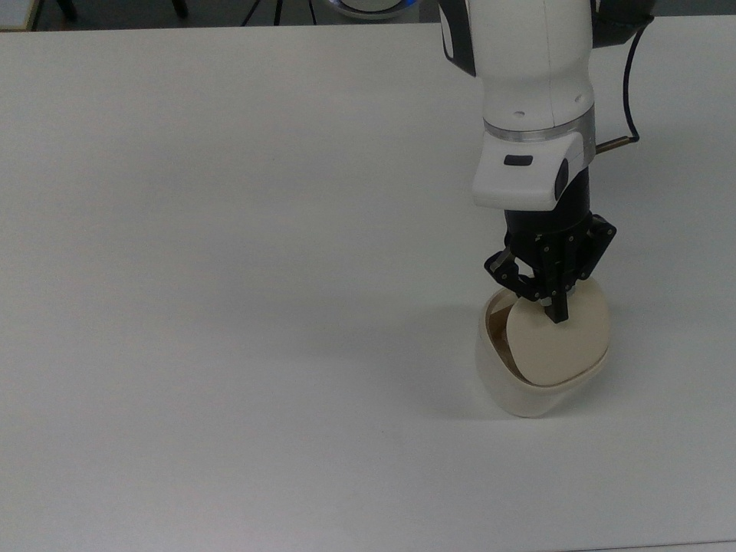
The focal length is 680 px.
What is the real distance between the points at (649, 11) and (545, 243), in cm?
21.0
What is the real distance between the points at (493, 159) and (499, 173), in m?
0.016
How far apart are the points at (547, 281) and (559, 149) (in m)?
0.158
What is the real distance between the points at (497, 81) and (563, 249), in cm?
18.1
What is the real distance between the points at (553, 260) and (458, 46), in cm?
20.4
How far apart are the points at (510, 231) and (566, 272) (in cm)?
7.3
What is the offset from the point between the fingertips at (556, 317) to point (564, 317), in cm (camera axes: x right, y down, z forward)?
0.6, -0.1, -1.2
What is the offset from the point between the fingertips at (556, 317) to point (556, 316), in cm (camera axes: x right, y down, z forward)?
-0.2, -0.2, -1.6
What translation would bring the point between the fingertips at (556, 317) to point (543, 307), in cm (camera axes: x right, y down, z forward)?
-1.5, -1.0, -1.6
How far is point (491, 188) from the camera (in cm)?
50.5
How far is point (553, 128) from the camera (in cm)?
50.8
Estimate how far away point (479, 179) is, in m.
0.512
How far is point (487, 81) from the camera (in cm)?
51.1
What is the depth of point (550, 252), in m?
0.606
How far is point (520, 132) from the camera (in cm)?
51.3
